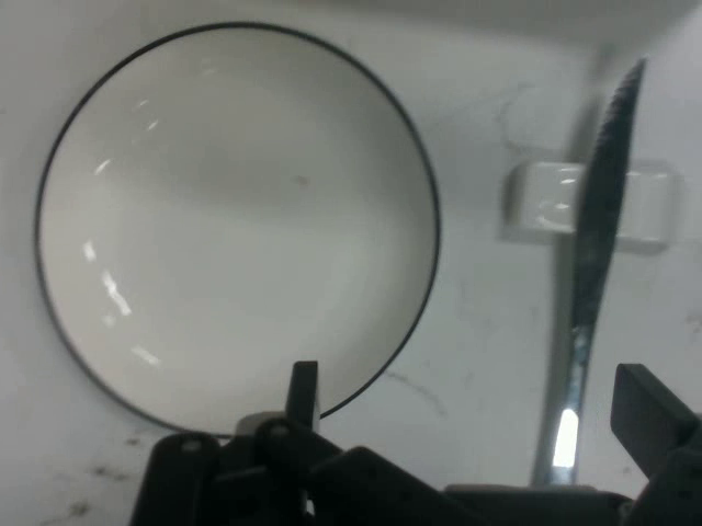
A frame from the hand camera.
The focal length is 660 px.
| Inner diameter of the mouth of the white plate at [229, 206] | 16.9cm |
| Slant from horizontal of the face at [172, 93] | 30° |
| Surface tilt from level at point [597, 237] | 17° |
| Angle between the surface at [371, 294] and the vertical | 88° |
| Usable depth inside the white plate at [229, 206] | 2.3cm |
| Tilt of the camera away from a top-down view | 4° |
